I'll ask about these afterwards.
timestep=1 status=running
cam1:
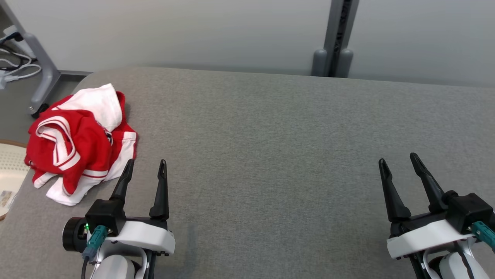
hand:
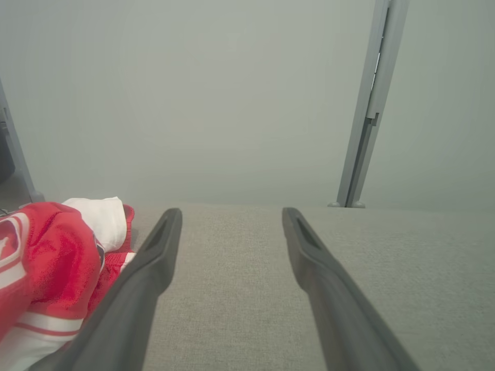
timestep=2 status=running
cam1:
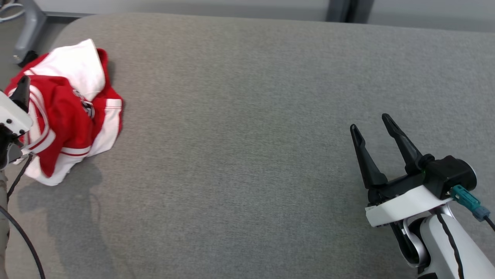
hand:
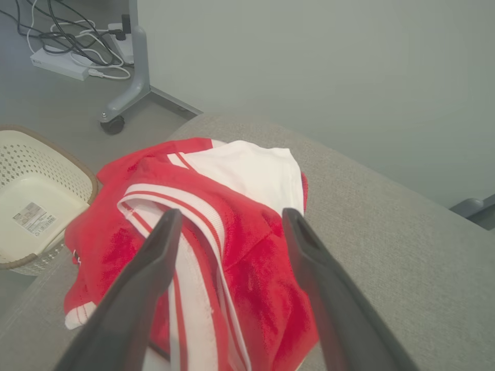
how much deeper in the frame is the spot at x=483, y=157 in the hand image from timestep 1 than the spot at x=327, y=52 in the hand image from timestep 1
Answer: approx. 10.8 cm
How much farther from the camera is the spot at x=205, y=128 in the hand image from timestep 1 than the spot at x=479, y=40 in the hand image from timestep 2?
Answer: 26.5 cm
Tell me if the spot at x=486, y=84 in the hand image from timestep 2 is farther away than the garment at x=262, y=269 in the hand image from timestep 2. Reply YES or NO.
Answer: YES
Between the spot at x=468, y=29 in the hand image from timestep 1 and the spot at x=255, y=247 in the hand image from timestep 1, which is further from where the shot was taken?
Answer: the spot at x=468, y=29 in the hand image from timestep 1
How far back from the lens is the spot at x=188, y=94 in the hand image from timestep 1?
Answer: approx. 60.5 cm
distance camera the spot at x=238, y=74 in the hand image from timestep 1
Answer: approx. 59.3 cm
